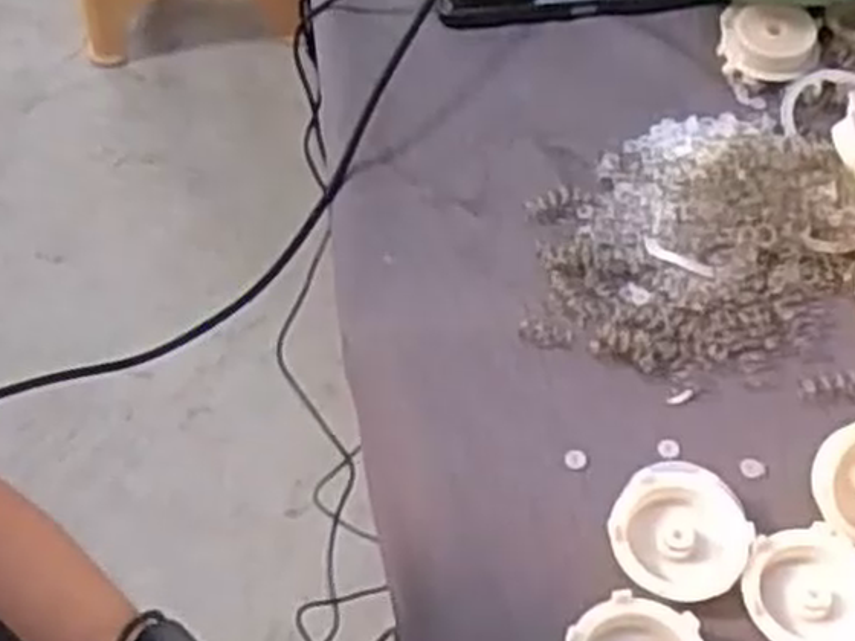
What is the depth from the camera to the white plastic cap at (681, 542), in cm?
46.0
